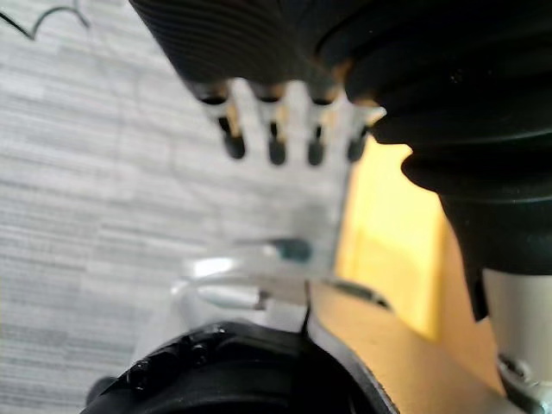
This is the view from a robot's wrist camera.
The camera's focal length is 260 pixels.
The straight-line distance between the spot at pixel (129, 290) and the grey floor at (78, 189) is 222 mm.
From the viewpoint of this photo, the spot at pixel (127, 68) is 543 mm away.
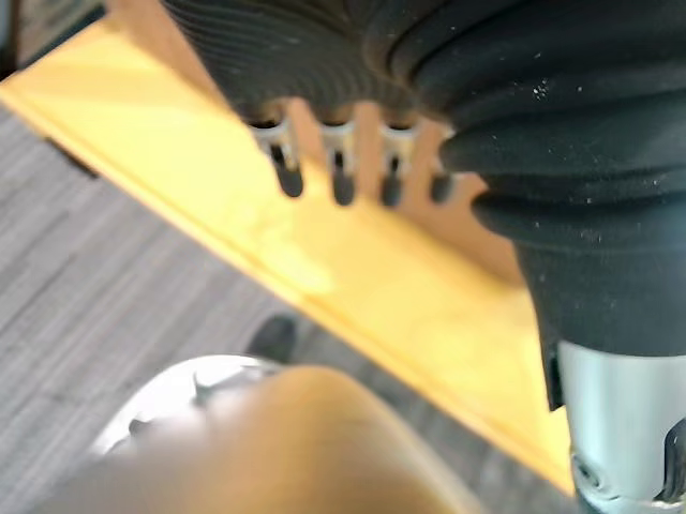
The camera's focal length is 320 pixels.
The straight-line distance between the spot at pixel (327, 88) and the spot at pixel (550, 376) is 101 mm.
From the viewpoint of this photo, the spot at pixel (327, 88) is 94 mm away.
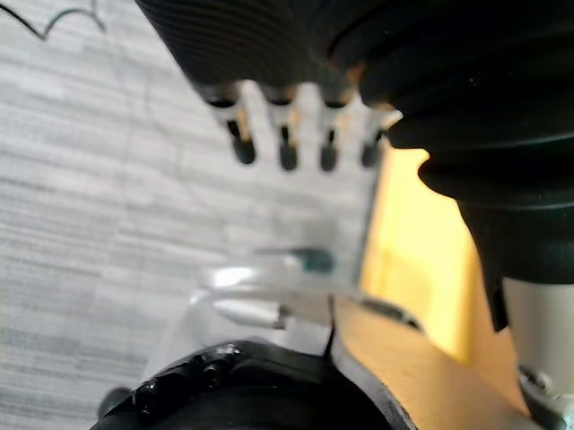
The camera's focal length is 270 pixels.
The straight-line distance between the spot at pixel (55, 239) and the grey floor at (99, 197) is 105 mm.
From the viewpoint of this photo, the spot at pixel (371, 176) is 613 mm away.
